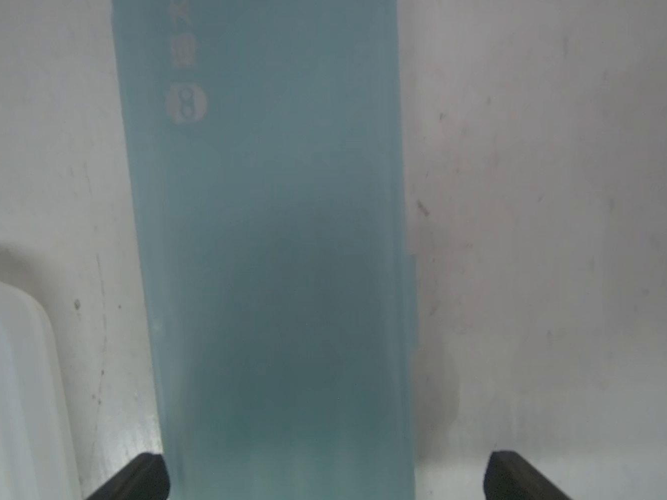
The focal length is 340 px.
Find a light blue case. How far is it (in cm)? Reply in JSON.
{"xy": [257, 48], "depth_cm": 9.9}
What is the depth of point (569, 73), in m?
0.10
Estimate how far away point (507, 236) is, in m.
0.11
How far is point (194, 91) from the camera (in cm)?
10.0
